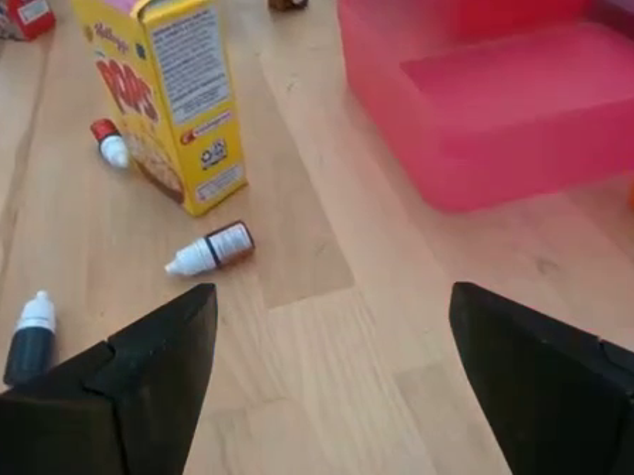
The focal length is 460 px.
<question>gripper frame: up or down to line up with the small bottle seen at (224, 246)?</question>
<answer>Move the gripper down.</answer>
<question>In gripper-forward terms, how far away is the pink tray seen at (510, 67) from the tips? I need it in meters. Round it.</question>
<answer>Approx. 0.29 meters.</answer>
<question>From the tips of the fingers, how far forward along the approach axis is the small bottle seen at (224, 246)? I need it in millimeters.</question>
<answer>That'd be 127 millimeters.</answer>
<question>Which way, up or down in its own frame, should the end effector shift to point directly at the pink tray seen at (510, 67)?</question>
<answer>Go up.</answer>
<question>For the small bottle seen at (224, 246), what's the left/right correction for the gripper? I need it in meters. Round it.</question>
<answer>0.04 meters left, approximately.</answer>
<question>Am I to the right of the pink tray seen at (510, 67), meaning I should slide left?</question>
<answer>No.</answer>
